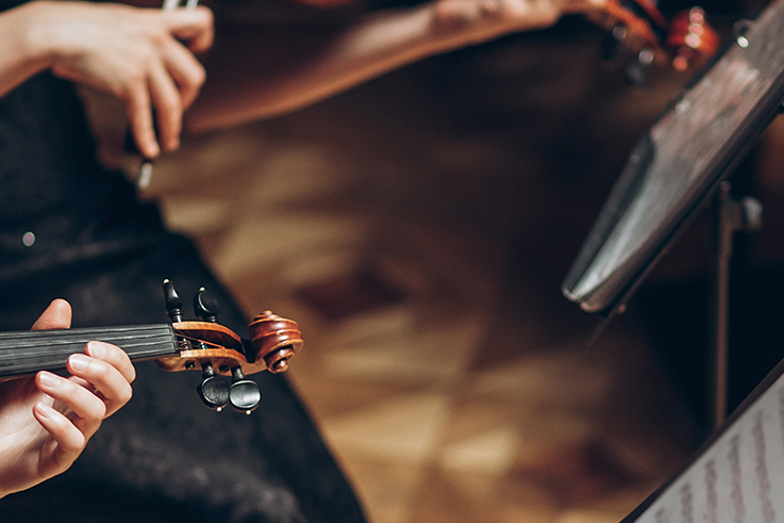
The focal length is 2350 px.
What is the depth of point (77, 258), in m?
2.049
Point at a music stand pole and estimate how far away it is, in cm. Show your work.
Position in the image: (718, 298)
Edge pixels: (713, 431), (729, 178)
Span in pixels = √((729 − 713)² + (431 − 178)²) = 254 px
True span ≈ 19.4 cm
Depth = focal length × true span ÷ span in pixels = 2350 × 19.4 ÷ 254 = 179.5 cm
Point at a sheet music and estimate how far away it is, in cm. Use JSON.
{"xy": [746, 509], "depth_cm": 146.6}
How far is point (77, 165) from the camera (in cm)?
209.5
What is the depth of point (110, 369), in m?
1.555
